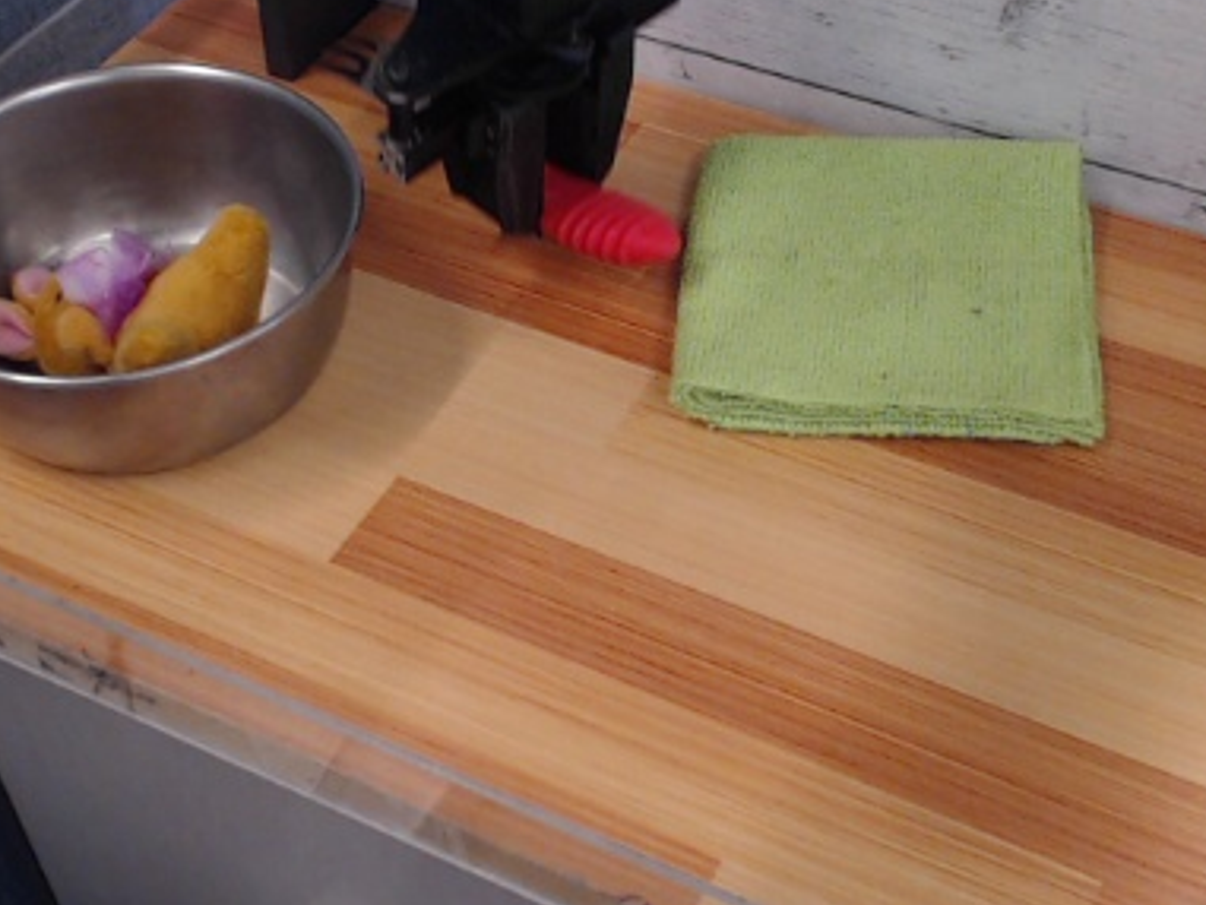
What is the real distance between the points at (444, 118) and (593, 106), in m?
0.052
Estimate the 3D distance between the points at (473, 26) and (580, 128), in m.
0.059
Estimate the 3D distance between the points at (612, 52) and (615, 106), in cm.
2.1
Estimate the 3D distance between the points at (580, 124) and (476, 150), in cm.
4.3
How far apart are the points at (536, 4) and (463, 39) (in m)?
0.019
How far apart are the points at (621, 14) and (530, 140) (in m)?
0.042
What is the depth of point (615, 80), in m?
0.497
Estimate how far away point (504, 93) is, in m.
0.469
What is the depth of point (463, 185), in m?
0.510
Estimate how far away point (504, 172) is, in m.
0.481
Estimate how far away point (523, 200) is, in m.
0.498
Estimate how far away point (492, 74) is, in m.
0.468
